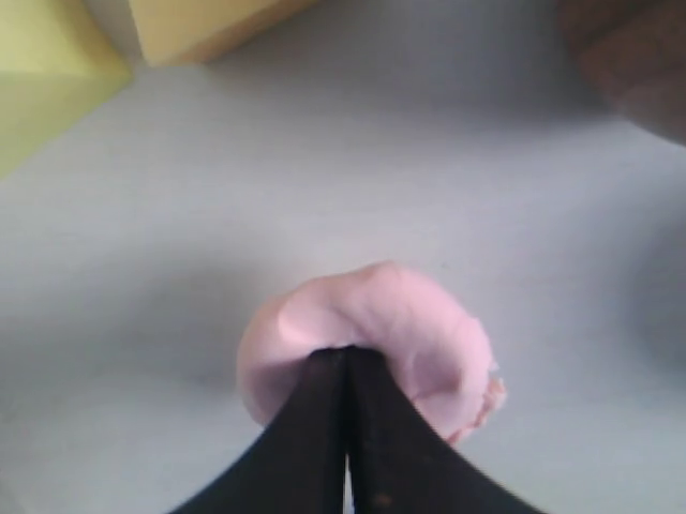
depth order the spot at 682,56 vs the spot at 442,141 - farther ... spot at 442,141
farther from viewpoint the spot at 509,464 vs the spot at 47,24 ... spot at 509,464
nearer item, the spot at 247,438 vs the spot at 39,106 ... spot at 39,106
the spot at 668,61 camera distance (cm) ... 7
